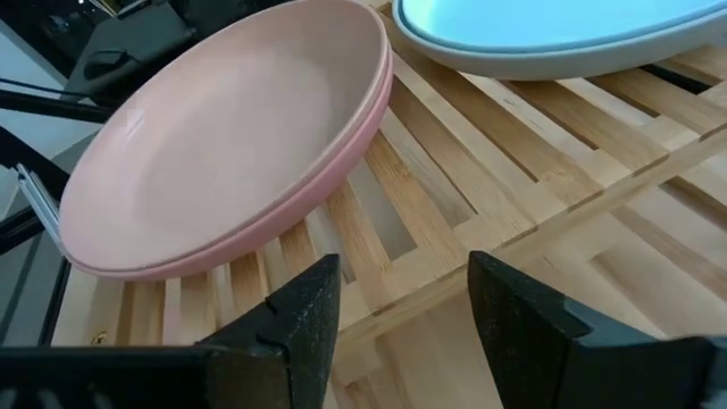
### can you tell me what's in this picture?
a pink dish and a light blue dish are sitting on a slatted wooden rack, with the black fingers of a gripper in the foreground.

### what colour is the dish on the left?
pink

### How far apart are the jaw tips and the pink plate @ x=228, y=149? Use cm.
14.7

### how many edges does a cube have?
a cube has 12 edges.

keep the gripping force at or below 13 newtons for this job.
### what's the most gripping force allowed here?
13 newtons

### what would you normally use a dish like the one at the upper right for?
holding or serving food

### what move, relative to the hand itself, reaches the light blue plate @ x=545, y=28
Use cm. Count right and up and forward as positive.
[+8.0, +7.5, +11.2]

